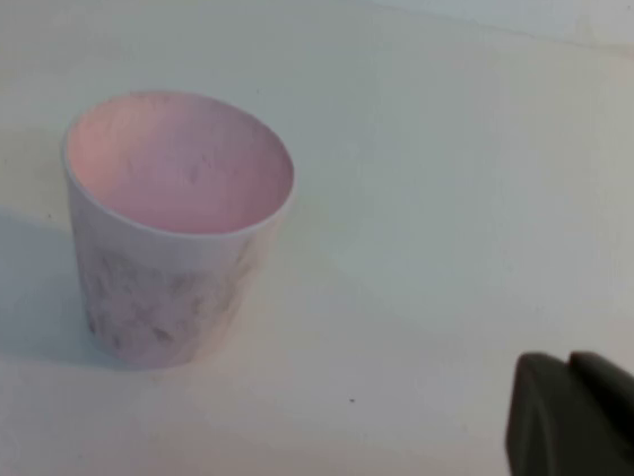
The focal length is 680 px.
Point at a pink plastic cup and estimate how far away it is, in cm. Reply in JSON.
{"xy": [177, 256], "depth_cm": 21.3}
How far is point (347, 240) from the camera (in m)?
0.340
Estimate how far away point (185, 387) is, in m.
0.265
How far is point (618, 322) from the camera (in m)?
0.346
